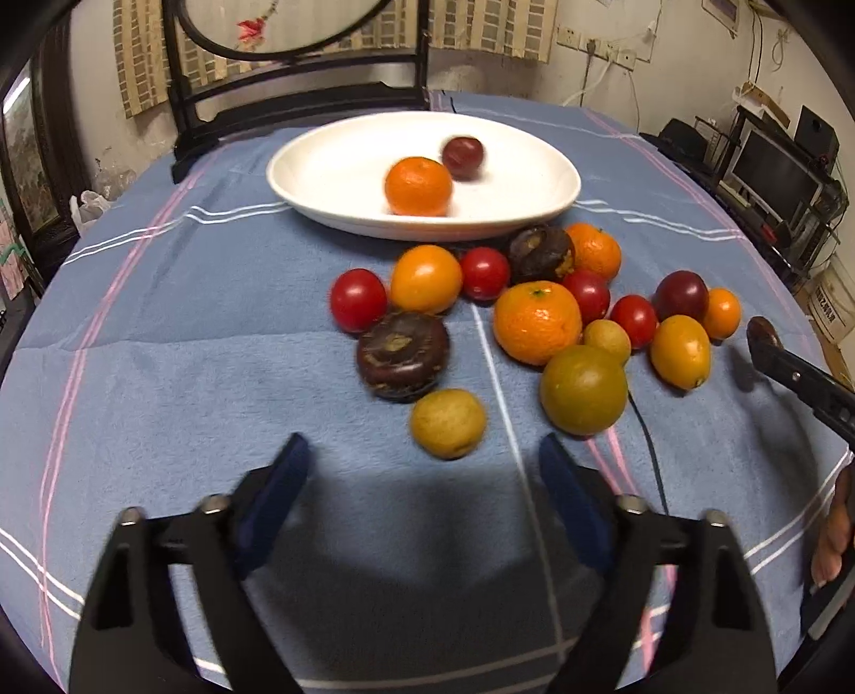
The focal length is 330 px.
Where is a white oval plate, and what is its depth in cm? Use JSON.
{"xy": [332, 159], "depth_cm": 26.8}
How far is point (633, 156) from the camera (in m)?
0.37
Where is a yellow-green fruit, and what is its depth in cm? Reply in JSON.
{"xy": [449, 422], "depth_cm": 11.4}
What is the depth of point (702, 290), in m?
0.15
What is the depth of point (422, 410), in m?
0.12
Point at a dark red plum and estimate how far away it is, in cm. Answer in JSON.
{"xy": [462, 155], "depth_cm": 23.5}
